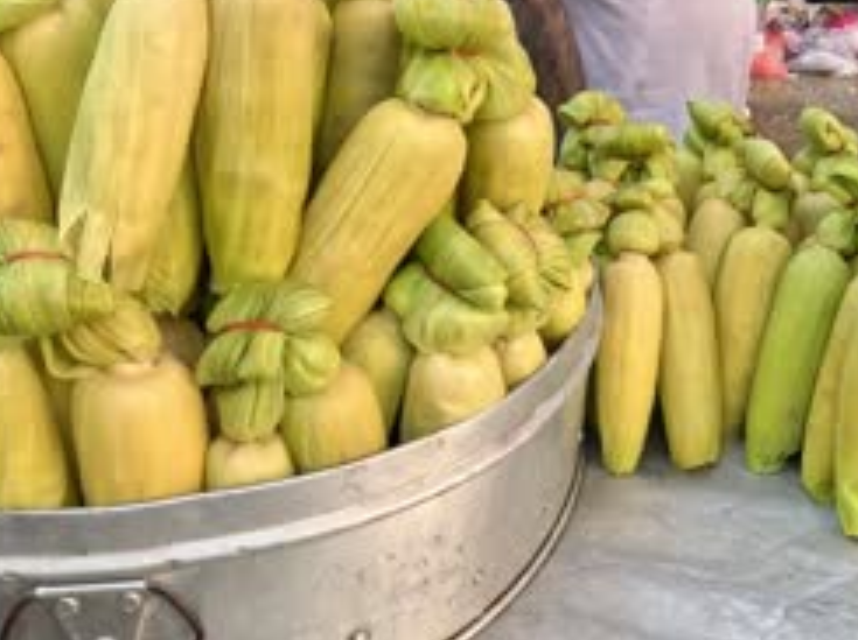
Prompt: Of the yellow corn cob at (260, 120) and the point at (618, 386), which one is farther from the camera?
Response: point at (618, 386)

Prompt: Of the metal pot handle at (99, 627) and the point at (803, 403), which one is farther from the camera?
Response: point at (803, 403)

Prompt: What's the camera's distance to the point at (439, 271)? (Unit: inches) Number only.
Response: 36.1

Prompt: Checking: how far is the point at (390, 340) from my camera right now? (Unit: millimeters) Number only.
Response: 919

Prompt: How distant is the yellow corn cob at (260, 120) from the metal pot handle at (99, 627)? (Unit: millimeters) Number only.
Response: 279

